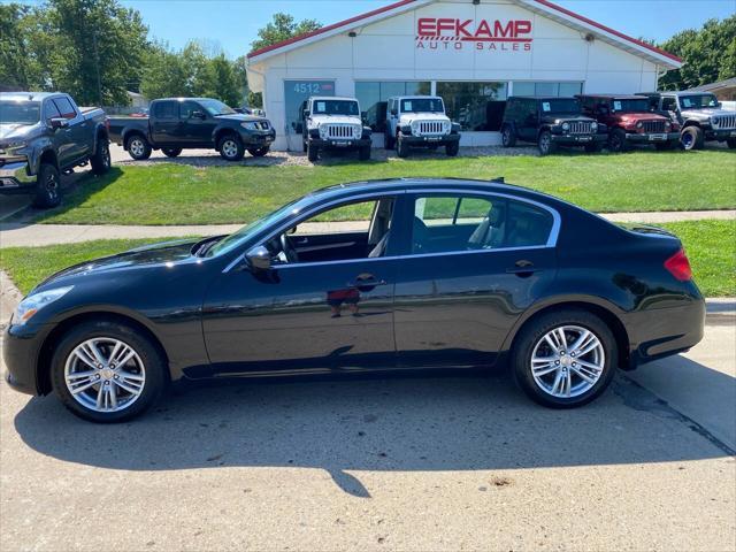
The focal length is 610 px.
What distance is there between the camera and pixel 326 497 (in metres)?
3.16

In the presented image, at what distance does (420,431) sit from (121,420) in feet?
6.34

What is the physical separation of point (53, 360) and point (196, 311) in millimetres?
961

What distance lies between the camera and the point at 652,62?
82.4ft

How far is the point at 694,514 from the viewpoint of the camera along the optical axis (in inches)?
118

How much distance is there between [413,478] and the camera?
10.8 ft

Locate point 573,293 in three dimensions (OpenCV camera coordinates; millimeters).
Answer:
(1337, 116, 3955)

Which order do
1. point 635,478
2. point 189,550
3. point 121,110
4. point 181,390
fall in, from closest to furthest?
point 189,550, point 635,478, point 181,390, point 121,110

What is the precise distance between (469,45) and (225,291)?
22372 millimetres

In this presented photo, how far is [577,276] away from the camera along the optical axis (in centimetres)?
397

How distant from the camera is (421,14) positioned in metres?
23.0

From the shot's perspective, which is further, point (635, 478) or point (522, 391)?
point (522, 391)

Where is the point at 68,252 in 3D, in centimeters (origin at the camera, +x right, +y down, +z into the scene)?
(-407, -32, 826)

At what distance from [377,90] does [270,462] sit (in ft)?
70.9

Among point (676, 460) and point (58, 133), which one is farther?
point (58, 133)

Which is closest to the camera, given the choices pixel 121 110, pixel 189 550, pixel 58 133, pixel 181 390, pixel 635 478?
pixel 189 550

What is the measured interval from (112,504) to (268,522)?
0.85 meters

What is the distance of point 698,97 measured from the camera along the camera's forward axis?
852 inches

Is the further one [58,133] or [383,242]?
[58,133]

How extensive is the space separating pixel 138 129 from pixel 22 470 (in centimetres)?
1717

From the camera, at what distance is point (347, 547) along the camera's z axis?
2.77 meters

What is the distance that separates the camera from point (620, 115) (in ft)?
67.2

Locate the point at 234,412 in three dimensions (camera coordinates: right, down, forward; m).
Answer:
(-0.91, 0.93, 4.12)
